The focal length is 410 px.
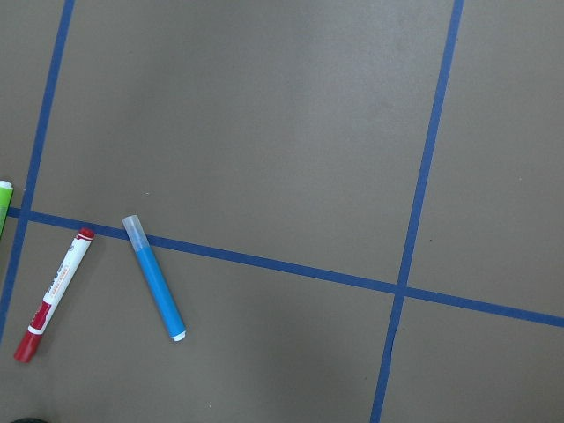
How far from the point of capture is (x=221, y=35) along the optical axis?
0.427 meters

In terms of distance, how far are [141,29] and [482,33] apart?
362mm

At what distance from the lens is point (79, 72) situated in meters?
0.423

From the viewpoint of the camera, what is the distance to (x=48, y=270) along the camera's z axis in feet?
1.364

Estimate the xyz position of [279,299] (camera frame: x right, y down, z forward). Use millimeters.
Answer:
(-2, 92, 419)

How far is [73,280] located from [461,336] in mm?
404

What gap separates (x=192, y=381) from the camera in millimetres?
415

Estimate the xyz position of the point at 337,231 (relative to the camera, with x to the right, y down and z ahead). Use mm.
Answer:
(57, 22, 423)

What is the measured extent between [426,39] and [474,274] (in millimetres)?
254

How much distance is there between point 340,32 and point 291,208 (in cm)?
19.4

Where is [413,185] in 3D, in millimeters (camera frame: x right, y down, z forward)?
(138, -26, 426)

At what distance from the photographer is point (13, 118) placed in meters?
0.420

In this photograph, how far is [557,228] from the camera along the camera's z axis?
428mm

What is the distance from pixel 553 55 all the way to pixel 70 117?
1.695 feet

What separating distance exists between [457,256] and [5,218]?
1.540 ft

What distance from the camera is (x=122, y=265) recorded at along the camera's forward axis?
41.7 centimetres

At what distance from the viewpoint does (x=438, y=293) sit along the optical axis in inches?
16.67

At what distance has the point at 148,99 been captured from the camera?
423 millimetres
